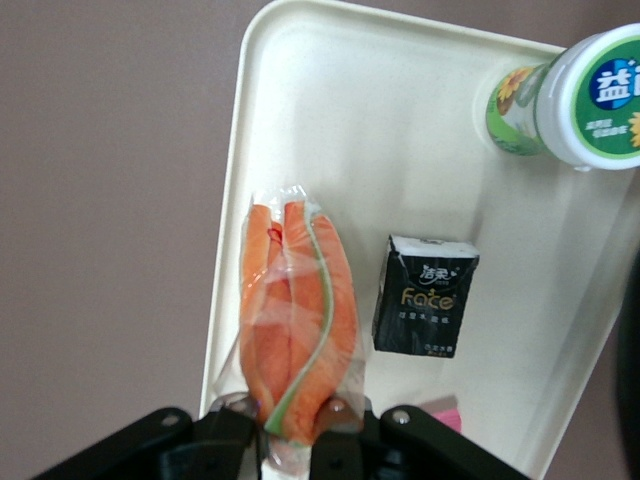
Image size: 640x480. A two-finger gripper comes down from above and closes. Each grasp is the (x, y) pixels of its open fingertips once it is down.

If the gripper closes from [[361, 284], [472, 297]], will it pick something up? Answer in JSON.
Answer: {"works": true}

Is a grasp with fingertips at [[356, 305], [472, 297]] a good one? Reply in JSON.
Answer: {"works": true}

